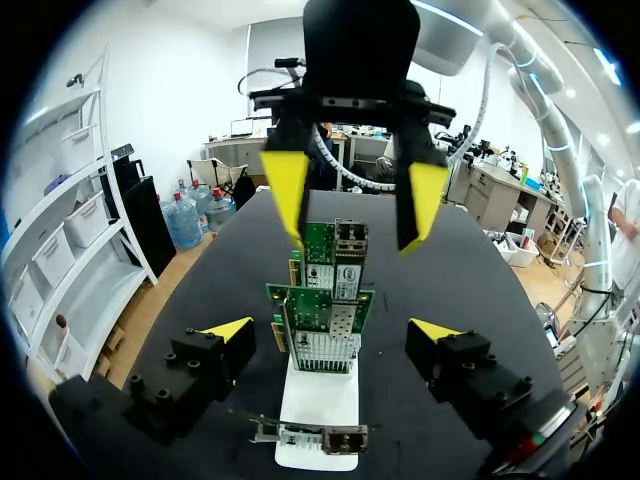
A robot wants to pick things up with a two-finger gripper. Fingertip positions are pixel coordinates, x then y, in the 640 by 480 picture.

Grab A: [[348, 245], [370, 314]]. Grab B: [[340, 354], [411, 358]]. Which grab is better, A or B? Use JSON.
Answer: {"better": "A", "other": "misses"}

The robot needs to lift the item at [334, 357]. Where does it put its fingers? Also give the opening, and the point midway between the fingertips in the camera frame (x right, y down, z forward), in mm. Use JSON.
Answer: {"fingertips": [[318, 271], [372, 279]], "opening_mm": 29, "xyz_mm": [8, 17, 111]}

